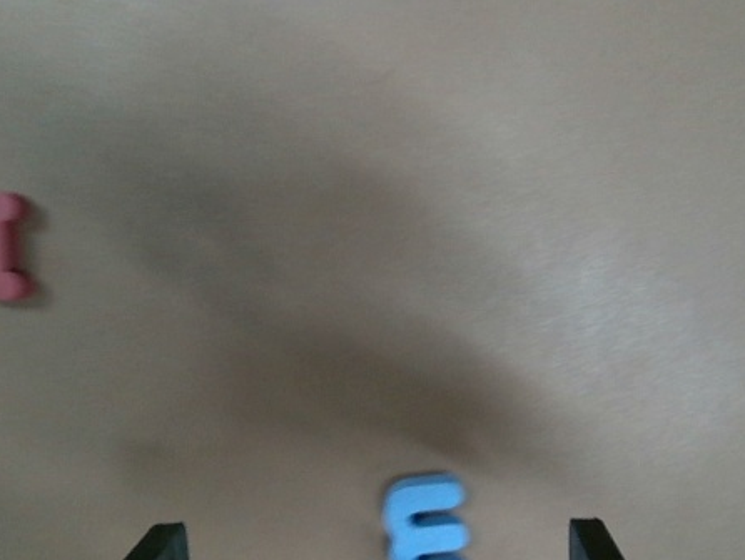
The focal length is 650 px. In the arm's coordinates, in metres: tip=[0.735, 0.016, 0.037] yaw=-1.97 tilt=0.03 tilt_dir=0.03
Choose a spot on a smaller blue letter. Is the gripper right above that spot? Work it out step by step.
Smaller blue letter: pixel (425, 534)
Where the gripper would land: (389, 474)
Offset right in the image ≈ 0.011 m
Offset up in the image ≈ -0.017 m
Image right, in the arm's axes = (cos(yaw), sin(yaw)) = (cos(-1.97), sin(-1.97)) = (-0.389, -0.921)
Image up, in the arm's axes = (-sin(yaw), cos(yaw)) = (0.921, -0.389)
Move = offset right × image right + offset up × image up = 0.011 × (-0.389, -0.921) + (-0.017) × (0.921, -0.389) = (-0.020, -0.004) m
New position = tip + move = (0.735, 0.016) + (-0.020, -0.004) = (0.715, 0.012) m
Length of the move = √((-0.020)² + (-0.004)²) = 0.02040 m
Lined up (within 0.02 m)? 0.02040 ≥ 0.02, so no
